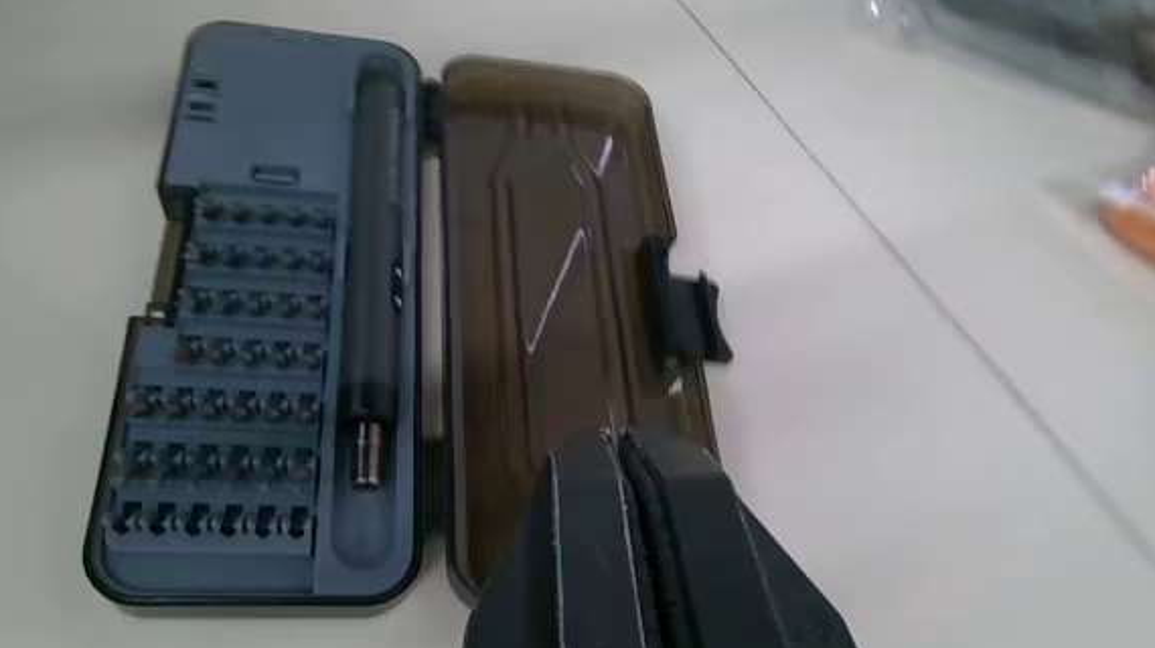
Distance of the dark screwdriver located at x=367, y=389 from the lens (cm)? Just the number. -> 21.4
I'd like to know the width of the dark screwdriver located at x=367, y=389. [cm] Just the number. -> 1.4
